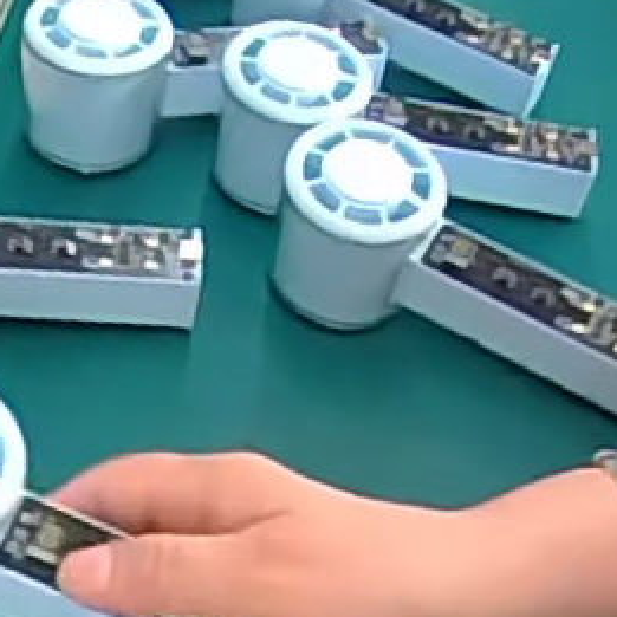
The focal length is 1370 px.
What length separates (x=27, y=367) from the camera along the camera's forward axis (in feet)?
1.694

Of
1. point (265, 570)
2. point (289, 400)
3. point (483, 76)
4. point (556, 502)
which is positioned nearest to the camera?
point (265, 570)

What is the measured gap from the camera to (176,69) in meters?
0.564

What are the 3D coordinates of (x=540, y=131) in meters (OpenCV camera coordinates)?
(0.095, -0.073, 0.557)

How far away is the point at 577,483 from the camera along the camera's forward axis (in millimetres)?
415

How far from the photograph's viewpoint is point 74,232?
0.495 m

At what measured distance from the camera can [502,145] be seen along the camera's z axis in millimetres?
554

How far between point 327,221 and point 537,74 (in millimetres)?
160

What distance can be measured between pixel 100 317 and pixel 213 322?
0.137ft

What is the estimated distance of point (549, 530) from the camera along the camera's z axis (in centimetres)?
39.6

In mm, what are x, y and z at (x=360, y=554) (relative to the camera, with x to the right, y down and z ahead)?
(14, 64, 369)

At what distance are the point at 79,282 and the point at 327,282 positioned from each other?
0.295 ft

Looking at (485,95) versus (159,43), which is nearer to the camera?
(159,43)

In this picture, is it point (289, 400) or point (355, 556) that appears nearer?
point (355, 556)

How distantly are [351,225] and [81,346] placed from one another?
113 millimetres

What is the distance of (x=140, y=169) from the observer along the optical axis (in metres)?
0.592

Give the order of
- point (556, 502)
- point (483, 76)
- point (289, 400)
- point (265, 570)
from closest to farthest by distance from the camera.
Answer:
1. point (265, 570)
2. point (556, 502)
3. point (289, 400)
4. point (483, 76)

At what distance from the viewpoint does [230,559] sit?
0.368m

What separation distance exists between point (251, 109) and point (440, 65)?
117mm

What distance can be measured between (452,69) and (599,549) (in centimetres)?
27.1

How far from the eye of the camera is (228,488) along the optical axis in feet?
1.283

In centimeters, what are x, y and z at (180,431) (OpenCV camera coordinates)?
(-4.9, 4.7, 53.4)

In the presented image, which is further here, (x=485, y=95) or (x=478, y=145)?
(x=485, y=95)
